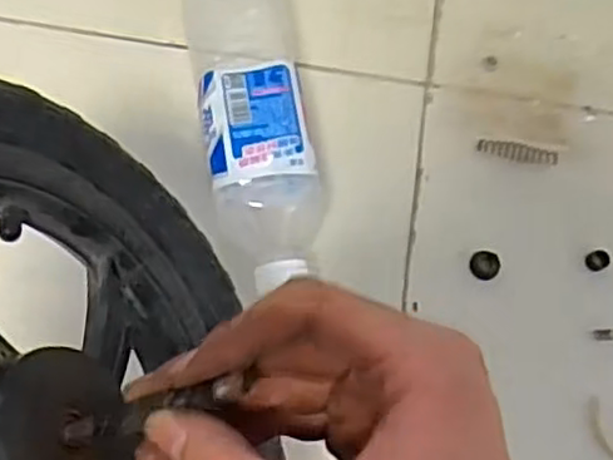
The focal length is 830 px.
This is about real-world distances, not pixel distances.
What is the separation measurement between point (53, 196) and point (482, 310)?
1.001 ft

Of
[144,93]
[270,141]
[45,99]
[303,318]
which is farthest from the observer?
[144,93]

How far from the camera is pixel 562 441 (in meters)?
0.511

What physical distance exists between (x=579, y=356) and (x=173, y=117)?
0.297 metres

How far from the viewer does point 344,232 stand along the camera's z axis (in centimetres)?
52.7

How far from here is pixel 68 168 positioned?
1.021 ft

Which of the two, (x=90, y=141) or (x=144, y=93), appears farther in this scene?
(x=144, y=93)

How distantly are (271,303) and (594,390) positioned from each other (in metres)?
0.346

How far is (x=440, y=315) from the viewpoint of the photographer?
52.3 cm

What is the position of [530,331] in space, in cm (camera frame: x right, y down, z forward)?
(13.7, 6.2, 52.3)

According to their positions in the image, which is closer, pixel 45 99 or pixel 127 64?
pixel 45 99

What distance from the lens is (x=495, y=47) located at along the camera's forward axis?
22.27 inches

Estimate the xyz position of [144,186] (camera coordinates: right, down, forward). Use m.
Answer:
(-0.067, -0.018, 0.340)

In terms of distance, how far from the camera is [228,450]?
8.94 inches

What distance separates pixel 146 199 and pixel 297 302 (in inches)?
5.12

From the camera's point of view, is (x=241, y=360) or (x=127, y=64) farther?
(x=127, y=64)

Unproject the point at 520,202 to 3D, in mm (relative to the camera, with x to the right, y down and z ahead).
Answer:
(137, -18, 544)

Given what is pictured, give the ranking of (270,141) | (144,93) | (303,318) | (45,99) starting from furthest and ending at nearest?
(144,93), (270,141), (45,99), (303,318)

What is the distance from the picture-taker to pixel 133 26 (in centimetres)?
57.8

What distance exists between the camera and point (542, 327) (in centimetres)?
52.4

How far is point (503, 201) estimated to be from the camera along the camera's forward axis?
0.544 meters

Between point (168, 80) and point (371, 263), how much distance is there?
182mm

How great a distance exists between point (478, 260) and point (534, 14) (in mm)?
177
